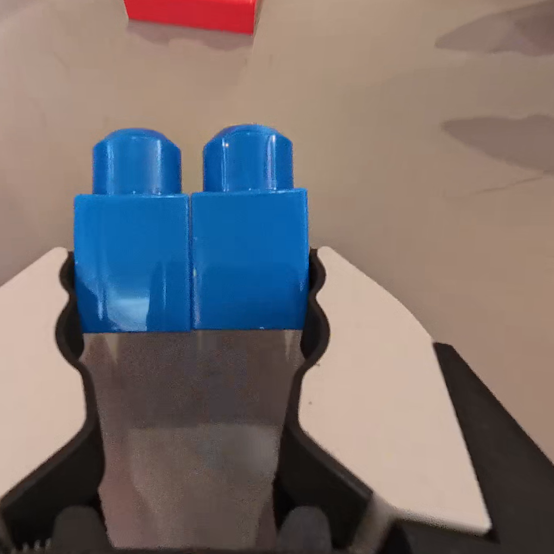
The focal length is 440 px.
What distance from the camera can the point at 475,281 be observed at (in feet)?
0.624

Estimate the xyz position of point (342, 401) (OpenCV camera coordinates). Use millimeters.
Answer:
(10, 22, 79)

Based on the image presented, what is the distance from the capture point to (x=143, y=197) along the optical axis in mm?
112

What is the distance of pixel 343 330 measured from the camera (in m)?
0.096

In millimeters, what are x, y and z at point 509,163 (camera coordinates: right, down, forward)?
(94, -47, 206)

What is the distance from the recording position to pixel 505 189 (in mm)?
202

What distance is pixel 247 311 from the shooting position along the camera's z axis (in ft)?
0.380

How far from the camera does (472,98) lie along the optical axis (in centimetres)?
21.3

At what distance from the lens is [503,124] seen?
0.691 feet

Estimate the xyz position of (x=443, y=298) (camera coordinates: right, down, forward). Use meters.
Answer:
(0.062, 0.009, 0.187)

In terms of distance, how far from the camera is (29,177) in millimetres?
184

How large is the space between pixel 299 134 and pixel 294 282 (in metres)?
0.106

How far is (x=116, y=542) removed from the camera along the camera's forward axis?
0.150 metres
